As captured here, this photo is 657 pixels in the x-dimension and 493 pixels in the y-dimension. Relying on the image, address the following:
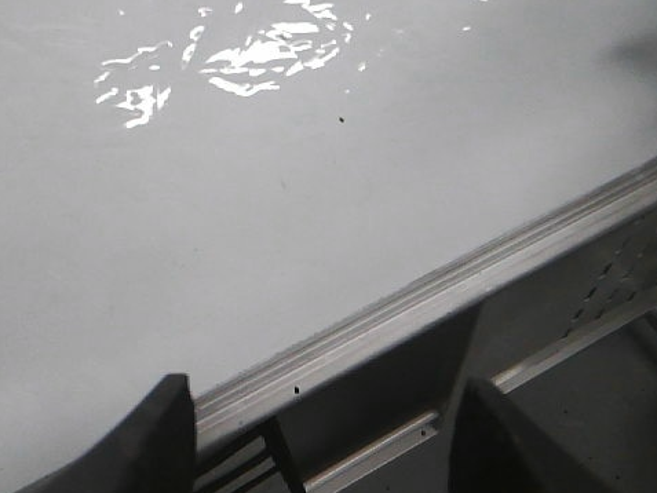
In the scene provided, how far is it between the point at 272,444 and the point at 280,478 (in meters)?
0.07

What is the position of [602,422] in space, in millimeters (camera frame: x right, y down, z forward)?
(432, 276, 1087)

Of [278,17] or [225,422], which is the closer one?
[278,17]

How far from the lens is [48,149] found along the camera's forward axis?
20.4 cm

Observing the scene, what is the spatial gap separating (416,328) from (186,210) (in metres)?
0.10

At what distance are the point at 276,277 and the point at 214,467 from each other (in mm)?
188

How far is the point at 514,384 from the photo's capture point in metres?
0.68

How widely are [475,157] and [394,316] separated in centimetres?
6.8

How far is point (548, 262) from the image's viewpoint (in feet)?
0.91

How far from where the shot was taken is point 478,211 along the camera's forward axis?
0.26 metres

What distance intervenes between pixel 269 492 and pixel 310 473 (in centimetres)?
10.1

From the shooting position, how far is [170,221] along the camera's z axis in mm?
223

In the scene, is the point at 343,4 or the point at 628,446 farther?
the point at 628,446

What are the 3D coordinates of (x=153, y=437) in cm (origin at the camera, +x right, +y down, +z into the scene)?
(-2.3, 2.5, 8.9)

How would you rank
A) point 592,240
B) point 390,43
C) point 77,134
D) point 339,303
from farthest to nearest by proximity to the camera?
point 592,240, point 339,303, point 390,43, point 77,134

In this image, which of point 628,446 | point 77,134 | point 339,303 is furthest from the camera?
point 628,446

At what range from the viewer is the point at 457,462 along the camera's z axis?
0.11 meters

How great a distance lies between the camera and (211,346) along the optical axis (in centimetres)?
24.1

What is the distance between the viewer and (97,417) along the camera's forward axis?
0.769 feet

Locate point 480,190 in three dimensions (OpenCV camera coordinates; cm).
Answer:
(5.8, -2.2, 26.2)

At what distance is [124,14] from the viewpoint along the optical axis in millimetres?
202

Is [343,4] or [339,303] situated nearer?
[343,4]

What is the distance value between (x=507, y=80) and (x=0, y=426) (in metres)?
0.21
